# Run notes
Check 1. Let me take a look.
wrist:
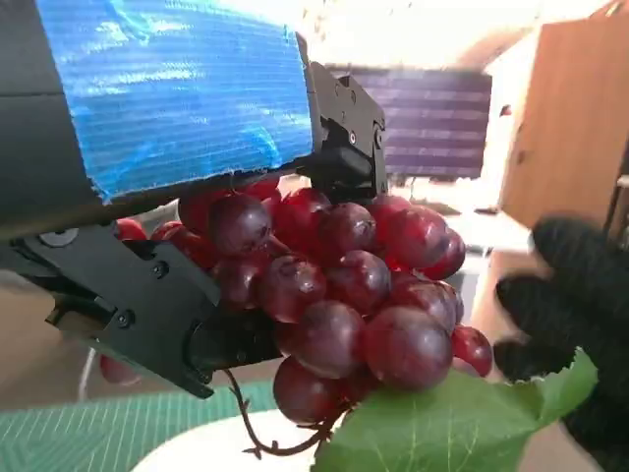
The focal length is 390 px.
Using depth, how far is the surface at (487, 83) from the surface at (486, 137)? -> The 3D distance between the surface at (487, 83) and the surface at (486, 137) comes to 17 cm.
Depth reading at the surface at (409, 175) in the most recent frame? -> The camera's distance to the surface at (409, 175) in the most recent frame comes out to 135 cm.
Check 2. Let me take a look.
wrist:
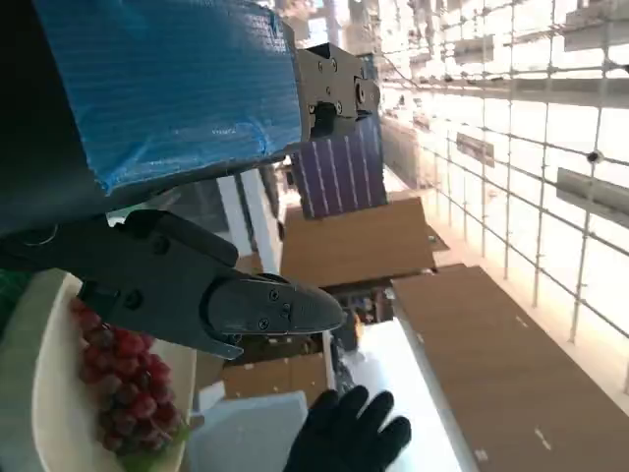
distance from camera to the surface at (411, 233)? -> By my estimate, the surface at (411, 233) is 448 cm from the camera.
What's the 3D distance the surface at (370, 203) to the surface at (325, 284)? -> The surface at (325, 284) lies at a distance from the surface at (370, 203) of about 275 cm.
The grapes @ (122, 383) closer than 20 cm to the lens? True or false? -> False
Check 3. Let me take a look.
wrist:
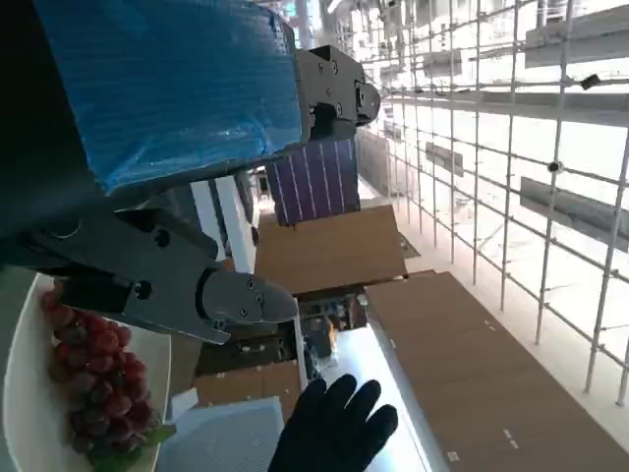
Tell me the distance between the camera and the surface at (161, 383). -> The camera sees the surface at (161, 383) at a depth of 43 cm.
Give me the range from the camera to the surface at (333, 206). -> The surface at (333, 206) sits 160 cm from the camera.
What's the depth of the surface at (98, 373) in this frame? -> The surface at (98, 373) lies at roughly 35 cm from the camera.
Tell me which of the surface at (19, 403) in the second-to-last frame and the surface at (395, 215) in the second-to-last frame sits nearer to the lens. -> Measured from the camera, the closer of the surface at (19, 403) in the second-to-last frame and the surface at (395, 215) in the second-to-last frame is the surface at (19, 403) in the second-to-last frame.
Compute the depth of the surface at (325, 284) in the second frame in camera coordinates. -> The estimated depth of the surface at (325, 284) in the second frame from the camera is 425 cm.
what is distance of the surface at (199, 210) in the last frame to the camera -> Seen from the camera, the surface at (199, 210) in the last frame lies at a depth of 143 cm.
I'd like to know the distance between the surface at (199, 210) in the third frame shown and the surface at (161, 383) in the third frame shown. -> Straight-line distance, the surface at (199, 210) in the third frame shown to the surface at (161, 383) in the third frame shown: 106 cm.
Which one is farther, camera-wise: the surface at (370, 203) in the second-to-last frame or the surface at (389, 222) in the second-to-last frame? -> As for the surface at (370, 203) in the second-to-last frame and the surface at (389, 222) in the second-to-last frame, the farther away is the surface at (389, 222) in the second-to-last frame.
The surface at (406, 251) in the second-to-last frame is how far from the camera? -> Along the camera's viewing axis, the surface at (406, 251) in the second-to-last frame is 438 cm out.
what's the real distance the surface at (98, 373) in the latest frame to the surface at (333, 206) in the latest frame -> The 3D distance between the surface at (98, 373) in the latest frame and the surface at (333, 206) in the latest frame comes to 131 cm.
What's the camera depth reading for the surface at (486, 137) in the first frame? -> The range from the camera to the surface at (486, 137) in the first frame is 129 cm.
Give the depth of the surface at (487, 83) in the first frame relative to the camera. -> The camera depth at the surface at (487, 83) in the first frame is 122 cm.
